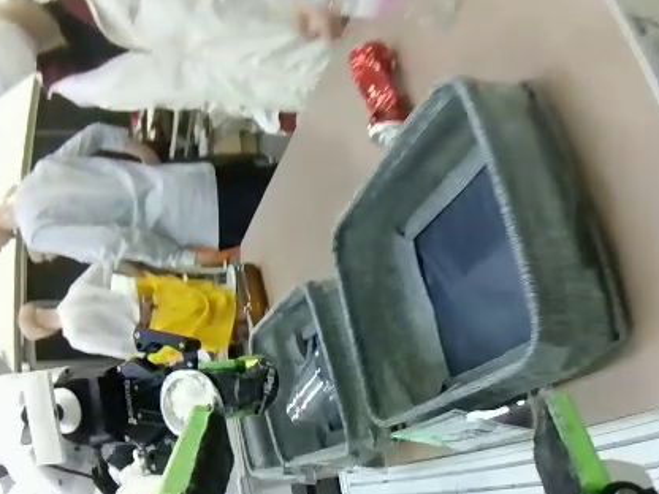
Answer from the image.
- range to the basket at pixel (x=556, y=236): 35 cm
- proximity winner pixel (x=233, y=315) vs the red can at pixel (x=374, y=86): the red can at pixel (x=374, y=86)
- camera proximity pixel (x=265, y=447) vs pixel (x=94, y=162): pixel (x=265, y=447)
